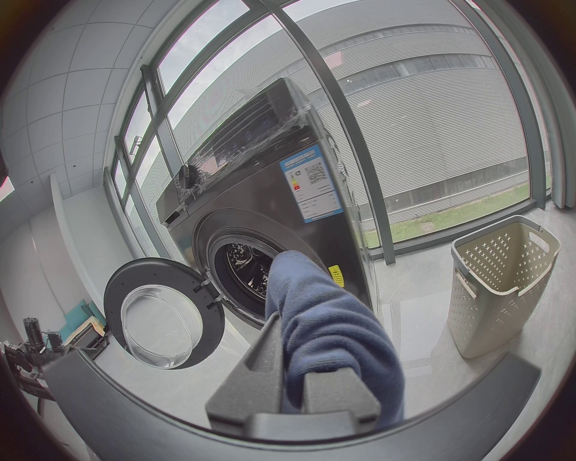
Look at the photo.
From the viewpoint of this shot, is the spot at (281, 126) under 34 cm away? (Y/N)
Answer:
Y
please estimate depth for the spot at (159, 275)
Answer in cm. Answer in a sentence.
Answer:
The range from the camera to the spot at (159, 275) is 39.9 cm.
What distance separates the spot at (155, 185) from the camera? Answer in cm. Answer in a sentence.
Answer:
The distance between the lens and the spot at (155, 185) is 162.3 cm.
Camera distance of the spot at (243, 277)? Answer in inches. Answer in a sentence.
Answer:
Seen from the camera, the spot at (243, 277) lies at a depth of 23.4 in.
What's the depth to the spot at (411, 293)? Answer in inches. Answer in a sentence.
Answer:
Along the camera's viewing axis, the spot at (411, 293) is 24.3 in out.
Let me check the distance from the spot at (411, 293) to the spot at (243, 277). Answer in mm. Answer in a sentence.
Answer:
A string stretched from the spot at (411, 293) to the spot at (243, 277) would measure 799 mm.
